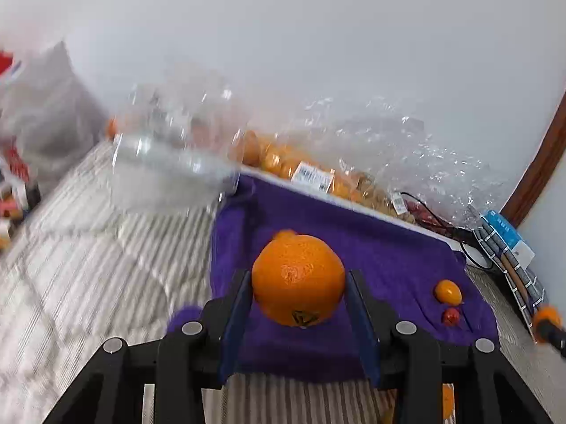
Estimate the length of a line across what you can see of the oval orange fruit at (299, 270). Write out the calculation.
Physical size ≈ 4.1 cm
Edge pixels: (286, 325), (308, 235)
Size in pixels = √((308 − 286)² + (325 − 235)²) = 93 px
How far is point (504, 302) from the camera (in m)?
0.397
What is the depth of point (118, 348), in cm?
6.1
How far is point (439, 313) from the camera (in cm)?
28.8
